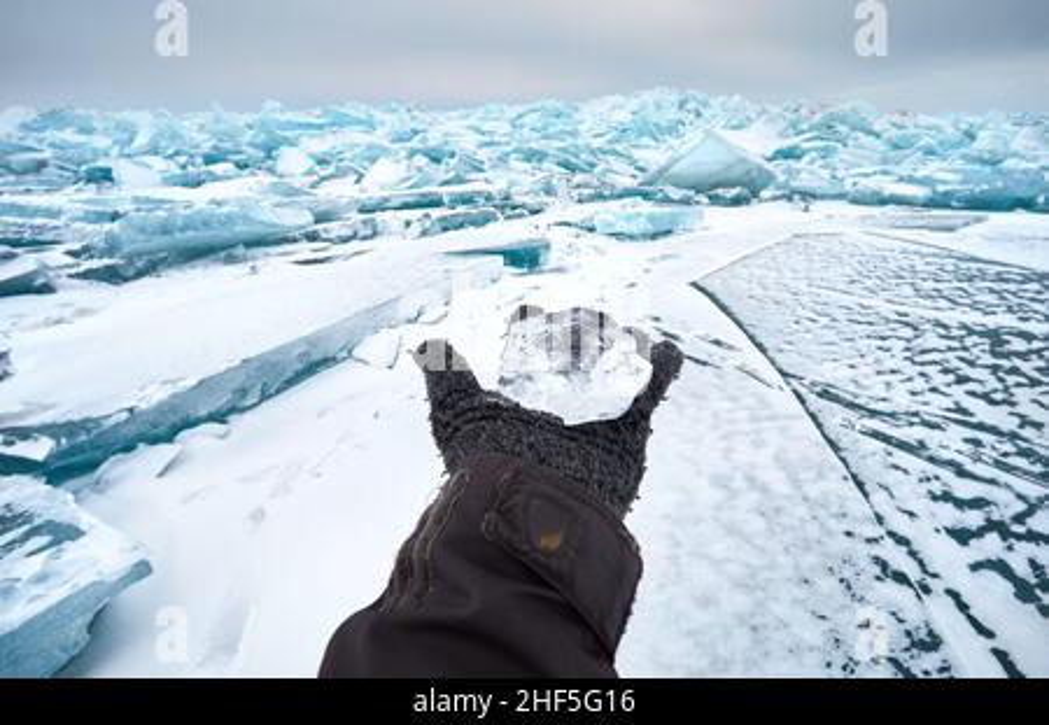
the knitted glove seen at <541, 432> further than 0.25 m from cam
Yes
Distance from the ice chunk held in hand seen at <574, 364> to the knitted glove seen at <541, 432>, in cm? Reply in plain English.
The vector from the knitted glove seen at <541, 432> to the ice chunk held in hand seen at <574, 364> has a length of 10.4 cm.
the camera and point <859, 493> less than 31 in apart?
Yes
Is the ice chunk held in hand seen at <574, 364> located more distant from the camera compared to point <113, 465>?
No
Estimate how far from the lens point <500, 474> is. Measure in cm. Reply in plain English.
Point <500, 474> appears at a camera distance of 31.8 cm.
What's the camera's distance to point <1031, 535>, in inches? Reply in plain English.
Along the camera's viewing axis, point <1031, 535> is 17.6 in out.
